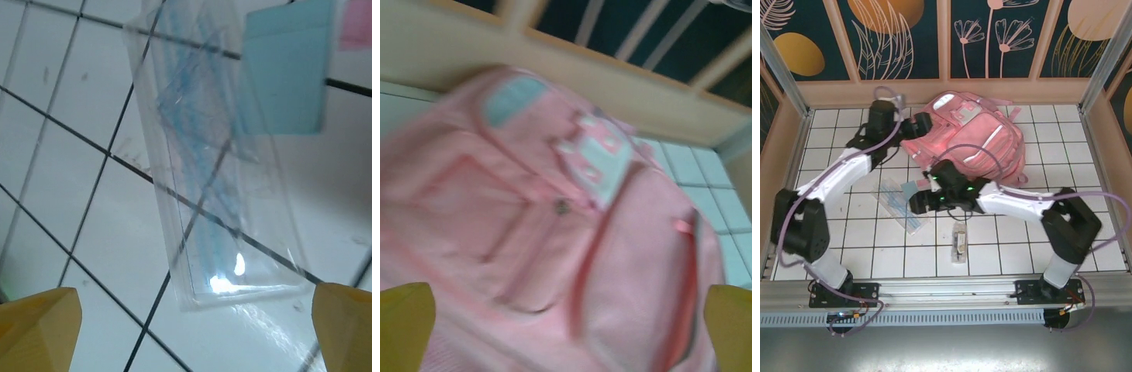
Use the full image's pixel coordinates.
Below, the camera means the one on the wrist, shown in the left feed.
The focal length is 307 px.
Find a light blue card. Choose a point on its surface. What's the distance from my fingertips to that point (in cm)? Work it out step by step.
Where the fingertips would meet: pixel (194, 302), depth ~ 9.3 cm
Light blue card: pixel (286, 66), depth ~ 18.0 cm
Forward = object depth - fingertip depth = 18.0 - 9.3 = 8.7 cm
Right of the fingertips ~ 5.6 cm
Down from the fingertips ~ -10.7 cm
Straight-line distance = sqrt(forward**2 + right**2 + down**2) = sqrt(8.7**2 + 5.6**2 + (-10.7)**2) = 14.9 cm
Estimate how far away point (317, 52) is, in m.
0.171
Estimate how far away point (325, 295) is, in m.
0.085
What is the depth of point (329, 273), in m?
0.162
